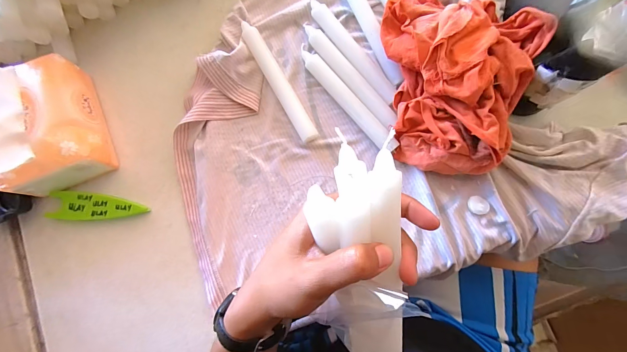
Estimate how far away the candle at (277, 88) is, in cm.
33.7
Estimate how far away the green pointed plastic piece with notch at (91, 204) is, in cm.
31.9
